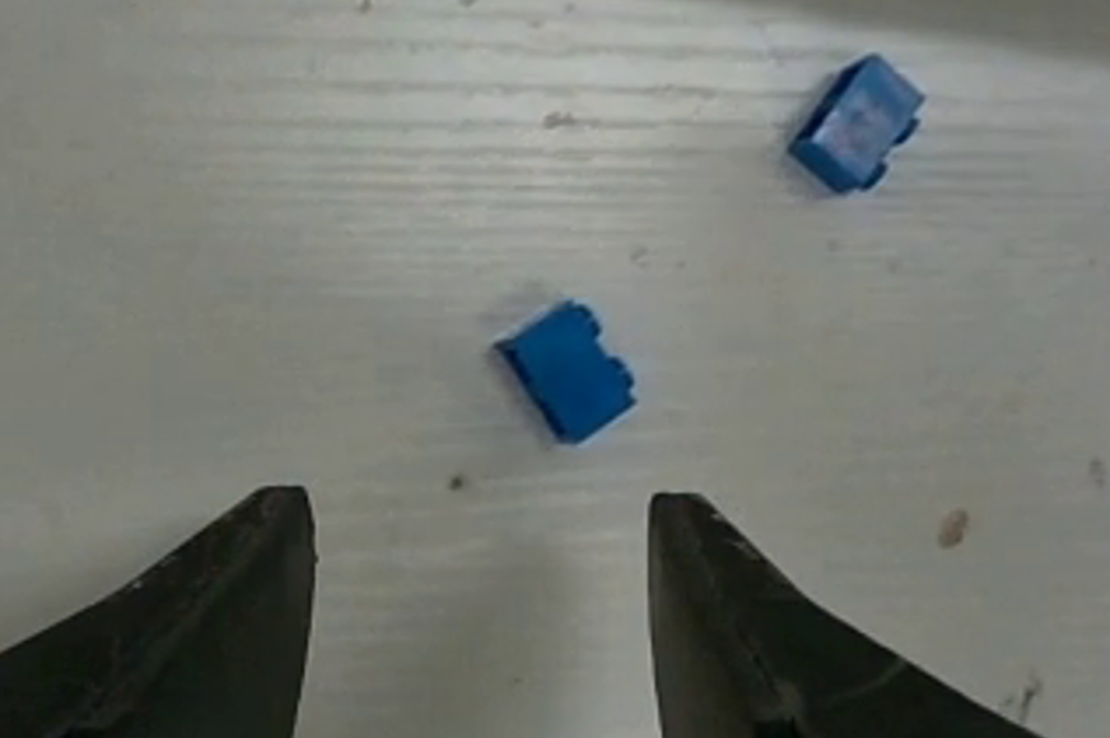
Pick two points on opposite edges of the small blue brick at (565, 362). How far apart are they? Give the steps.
True span ≈ 1.6 cm
Edges: (537, 318), (605, 424)
Apparent span = √((605 - 537)² + (424 - 318)²) = 126 px
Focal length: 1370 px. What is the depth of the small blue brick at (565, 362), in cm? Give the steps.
Depth = focal length · true span / apparent span = 1370 · 1.6 / 126 = 17.4 cm
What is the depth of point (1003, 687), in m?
0.193
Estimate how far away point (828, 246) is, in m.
0.188
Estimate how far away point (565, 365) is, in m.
0.172
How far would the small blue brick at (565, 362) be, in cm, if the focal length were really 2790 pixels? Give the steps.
Depth = focal length · true span / apparent span = 2790 · 1.6 / 126 = 35.4 cm
